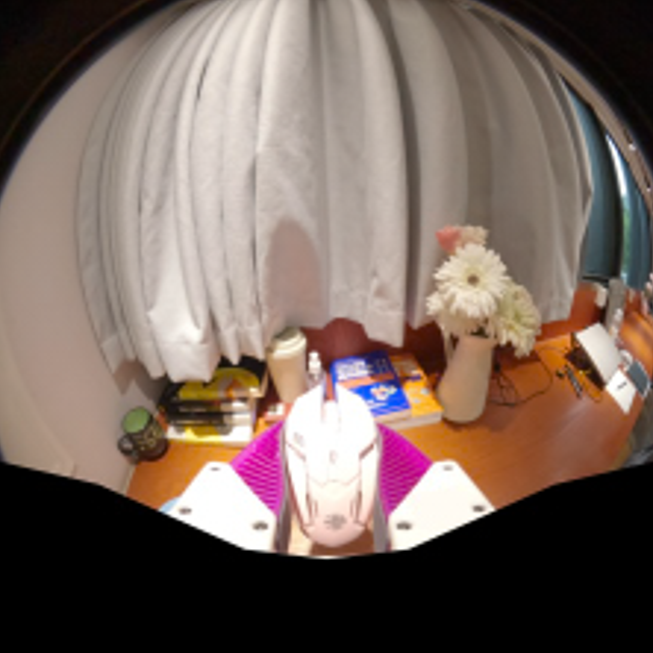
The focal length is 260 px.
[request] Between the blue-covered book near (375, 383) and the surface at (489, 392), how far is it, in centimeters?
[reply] Just about 31.0 cm.
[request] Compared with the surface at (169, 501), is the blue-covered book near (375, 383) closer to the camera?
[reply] no
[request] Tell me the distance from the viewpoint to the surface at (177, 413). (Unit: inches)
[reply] Its depth is about 19.3 in.
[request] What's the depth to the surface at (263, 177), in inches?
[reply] About 12.4 in from the camera.
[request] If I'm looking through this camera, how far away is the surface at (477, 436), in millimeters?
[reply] I'd say 436 mm.
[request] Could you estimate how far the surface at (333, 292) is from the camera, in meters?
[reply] Somewhere near 0.552 m.
